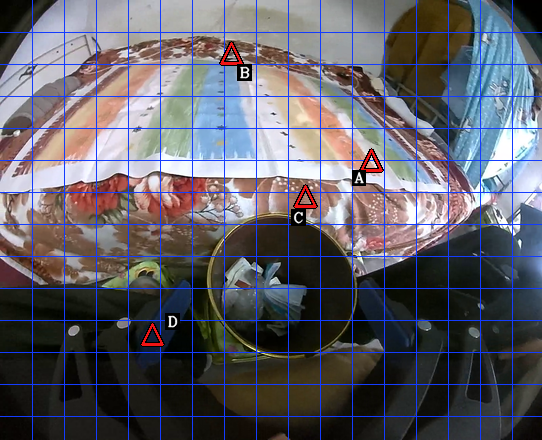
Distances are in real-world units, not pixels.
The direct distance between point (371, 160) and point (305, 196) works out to 274mm.
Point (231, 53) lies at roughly 838mm from the camera.
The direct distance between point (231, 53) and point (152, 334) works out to 1256mm.
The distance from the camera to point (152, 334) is 65mm.
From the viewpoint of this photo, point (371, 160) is 499mm away.
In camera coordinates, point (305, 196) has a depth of 364mm.
